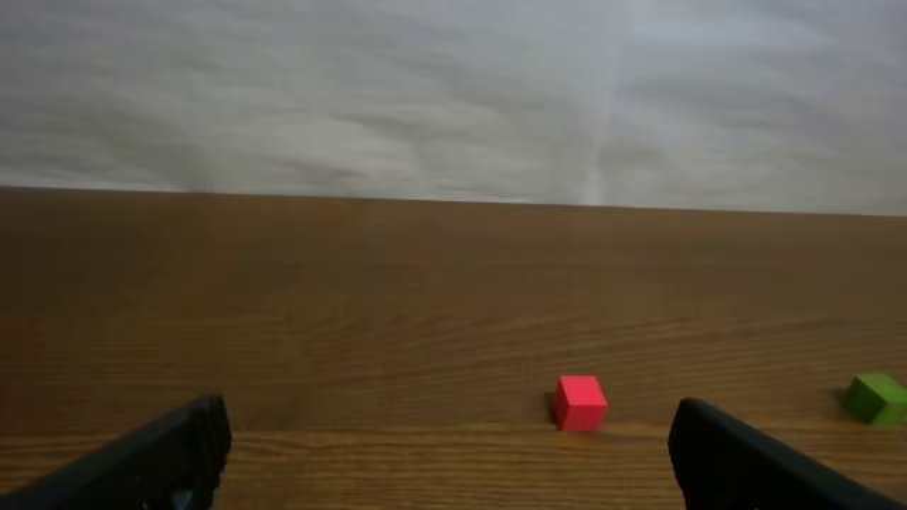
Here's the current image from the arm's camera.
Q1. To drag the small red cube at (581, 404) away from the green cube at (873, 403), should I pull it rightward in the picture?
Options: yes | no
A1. no

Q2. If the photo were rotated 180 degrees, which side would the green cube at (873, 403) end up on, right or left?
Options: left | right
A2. left

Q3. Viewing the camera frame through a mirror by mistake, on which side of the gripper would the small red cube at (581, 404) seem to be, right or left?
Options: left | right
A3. left

